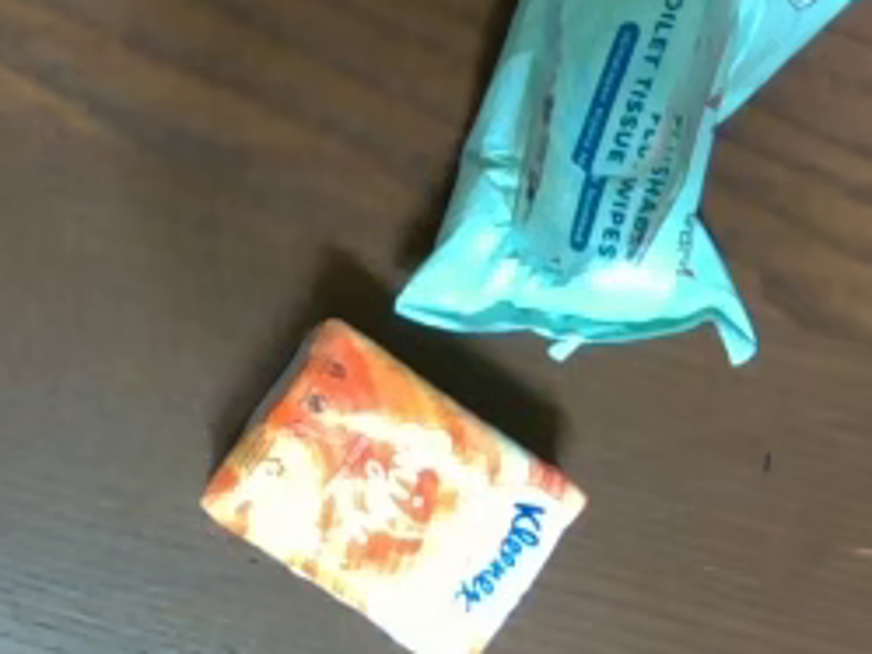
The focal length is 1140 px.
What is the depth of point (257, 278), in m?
0.279
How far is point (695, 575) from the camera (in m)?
0.300
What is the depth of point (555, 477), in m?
0.261
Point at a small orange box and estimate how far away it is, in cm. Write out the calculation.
Pixel: (376, 487)
Edges: (259, 408), (526, 589)
Size in the image = √((526 - 259)² + (589 - 408)²) = 323 px
Physical size ≈ 7.3 cm
Depth = focal length × physical size / size in the image = 1140 × 7.3 / 323 = 25.8 cm
